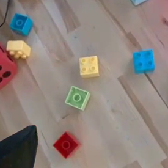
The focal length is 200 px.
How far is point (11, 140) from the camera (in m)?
0.086
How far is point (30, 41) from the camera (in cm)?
39.7
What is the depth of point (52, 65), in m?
0.379
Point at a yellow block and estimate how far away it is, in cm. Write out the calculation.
Position in the image: (90, 66)
Opposite edges: (88, 56), (89, 77)
Size in pixels = √((89 - 88)² + (77 - 56)²) = 21 px
Real size ≈ 3.6 cm
Depth = focal length · real size / size in pixels = 200 · 3.6 / 21 = 34.3 cm
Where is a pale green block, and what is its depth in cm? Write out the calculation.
Position in the image: (77, 98)
Opposite edges: (73, 107), (81, 88)
Size in pixels = √((81 - 73)² + (107 - 88)²) = 21 px
Real size ≈ 3.4 cm
Depth = focal length · real size / size in pixels = 200 · 3.4 / 21 = 32.4 cm
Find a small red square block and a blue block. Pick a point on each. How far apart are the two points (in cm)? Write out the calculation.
Small red square block: at (65, 143), depth ≈ 32.7 cm
Blue block: at (143, 60), depth ≈ 32.8 cm
Gap across the image ≈ 18.8 cm
Depth gap = 32.8 - 32.7 = 0.1 cm
Distance = √(gap across the image² + depth gap²) = √(18.8² + 0.1²) = 18.8 cm
